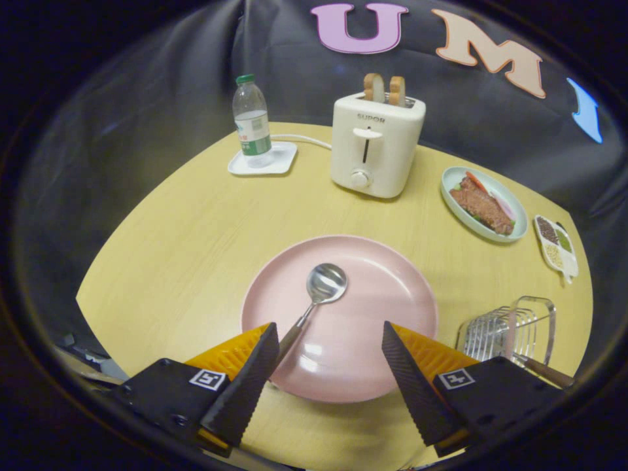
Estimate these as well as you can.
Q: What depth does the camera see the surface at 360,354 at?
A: about 19 cm
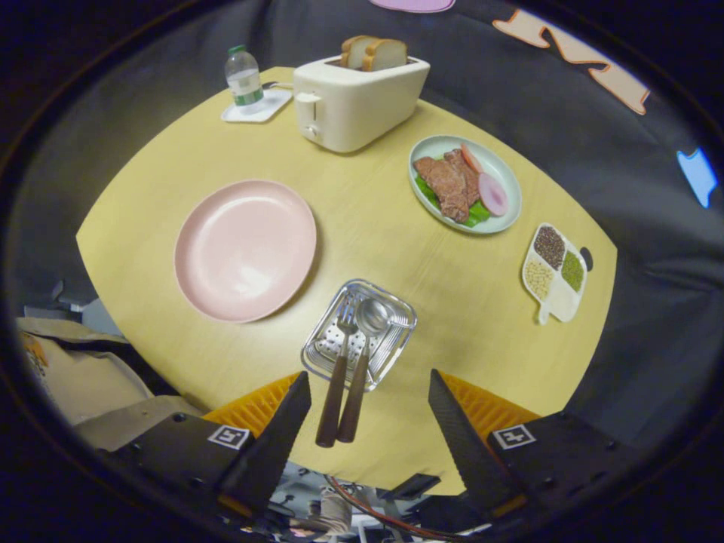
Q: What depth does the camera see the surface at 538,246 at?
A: about 32 cm
